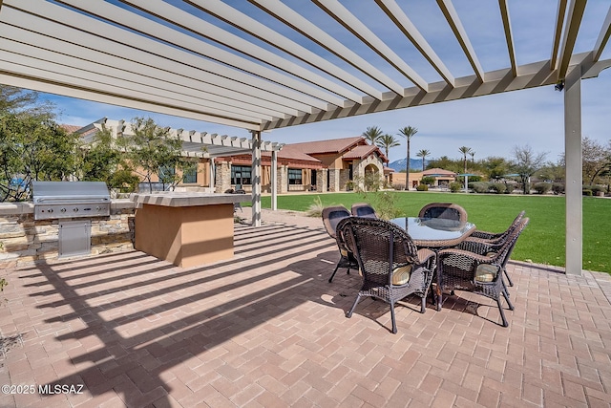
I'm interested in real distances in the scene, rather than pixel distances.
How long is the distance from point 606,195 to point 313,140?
29591mm

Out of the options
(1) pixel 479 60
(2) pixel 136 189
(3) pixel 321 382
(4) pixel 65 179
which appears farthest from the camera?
(2) pixel 136 189

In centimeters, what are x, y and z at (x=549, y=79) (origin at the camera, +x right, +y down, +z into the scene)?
(377, -192, 455)

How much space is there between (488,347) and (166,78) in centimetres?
571

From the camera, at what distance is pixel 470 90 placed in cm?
509

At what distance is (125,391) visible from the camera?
2078 millimetres

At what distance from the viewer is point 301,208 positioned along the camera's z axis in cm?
1537

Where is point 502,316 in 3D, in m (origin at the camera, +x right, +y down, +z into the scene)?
(2.07, 1.18, 3.09)

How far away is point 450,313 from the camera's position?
135 inches

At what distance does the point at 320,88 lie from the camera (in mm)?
5832

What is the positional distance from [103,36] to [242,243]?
4.70 metres

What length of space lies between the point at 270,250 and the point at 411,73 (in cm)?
426

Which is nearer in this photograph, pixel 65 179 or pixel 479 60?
pixel 479 60

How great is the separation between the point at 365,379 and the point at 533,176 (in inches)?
1943

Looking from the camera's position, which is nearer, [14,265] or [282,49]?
[282,49]

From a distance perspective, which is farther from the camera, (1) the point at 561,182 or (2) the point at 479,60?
(1) the point at 561,182

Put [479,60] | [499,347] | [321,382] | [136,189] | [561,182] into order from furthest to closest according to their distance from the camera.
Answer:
[561,182] → [136,189] → [479,60] → [499,347] → [321,382]

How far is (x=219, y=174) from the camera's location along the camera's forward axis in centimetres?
2295

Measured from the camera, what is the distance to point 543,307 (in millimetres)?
3600

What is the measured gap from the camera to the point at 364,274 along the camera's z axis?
133 inches

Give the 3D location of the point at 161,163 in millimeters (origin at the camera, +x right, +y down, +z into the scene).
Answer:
(-4091, -1142, 8398)

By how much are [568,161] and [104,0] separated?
6691 millimetres

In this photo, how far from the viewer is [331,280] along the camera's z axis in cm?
450
